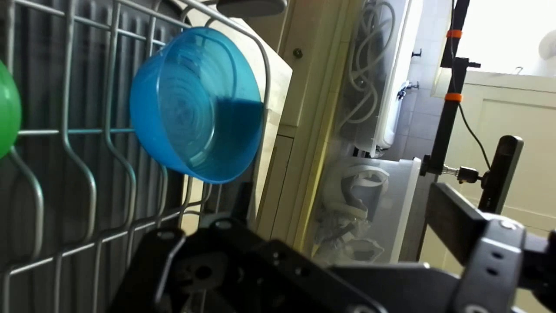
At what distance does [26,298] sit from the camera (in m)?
0.21

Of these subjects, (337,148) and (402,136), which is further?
(402,136)

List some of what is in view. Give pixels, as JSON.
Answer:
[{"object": "bowl", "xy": [195, 107]}]

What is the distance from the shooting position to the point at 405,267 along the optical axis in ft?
0.32

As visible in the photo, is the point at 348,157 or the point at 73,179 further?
the point at 348,157

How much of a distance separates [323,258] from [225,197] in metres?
0.69

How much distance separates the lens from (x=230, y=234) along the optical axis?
4.27 inches

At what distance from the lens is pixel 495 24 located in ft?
3.43

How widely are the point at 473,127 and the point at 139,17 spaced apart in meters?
1.07

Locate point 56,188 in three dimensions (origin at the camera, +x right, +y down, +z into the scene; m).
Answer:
(-0.155, 0.021, 0.221)

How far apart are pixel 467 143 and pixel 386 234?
0.44m

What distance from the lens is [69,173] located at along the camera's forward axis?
0.23 metres

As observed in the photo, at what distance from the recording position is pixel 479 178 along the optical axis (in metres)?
0.60

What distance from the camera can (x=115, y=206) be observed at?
0.881 ft

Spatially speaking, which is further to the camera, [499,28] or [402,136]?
[402,136]

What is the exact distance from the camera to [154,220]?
1.009 feet

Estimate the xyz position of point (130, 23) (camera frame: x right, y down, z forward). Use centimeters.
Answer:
(-11.9, -10.7, 25.3)

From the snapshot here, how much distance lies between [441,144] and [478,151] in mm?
527
